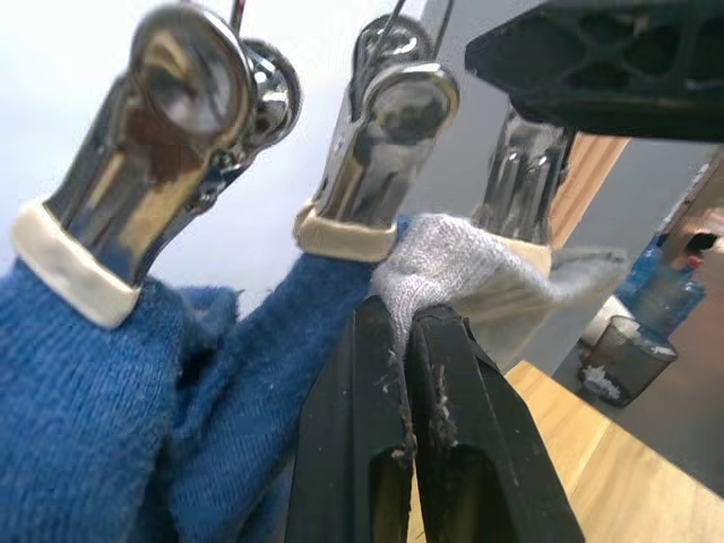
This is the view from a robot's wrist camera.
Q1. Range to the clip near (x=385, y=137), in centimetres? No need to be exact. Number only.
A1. 8

